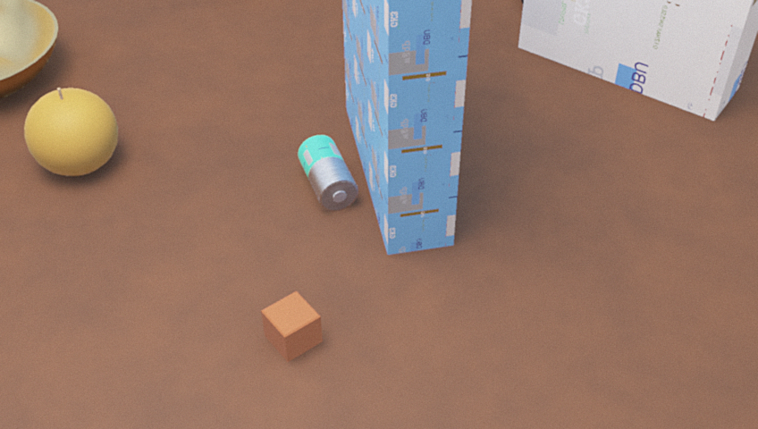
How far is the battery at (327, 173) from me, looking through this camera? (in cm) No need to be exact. 73
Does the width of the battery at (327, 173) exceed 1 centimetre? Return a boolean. true
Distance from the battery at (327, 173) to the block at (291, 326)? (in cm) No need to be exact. 16
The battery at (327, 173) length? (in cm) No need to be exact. 7
